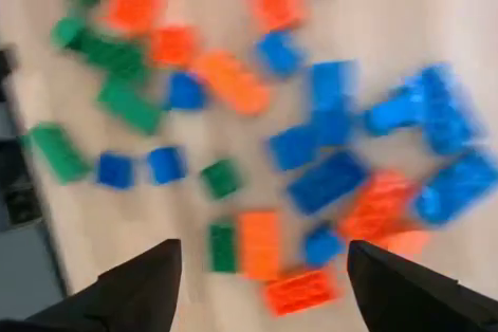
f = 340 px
Input: Sweeping your eyes across the image from left to right, which do you reach first, the orange brick seen at [258, 222] or the green studded plastic brick seen at [49, 136]?
Output: the green studded plastic brick
Input: If tape were laid horizontally from the left edge of the picture, which would it reach using less tape, the green studded plastic brick seen at [49, 136] or the orange brick seen at [258, 222]?
Output: the green studded plastic brick
Input: Someone facing the camera is told to glance toward the block seen at [331, 180]. With 12 o'clock straight ahead, should they glance nearer 9 o'clock or 3 o'clock?
Output: 9 o'clock
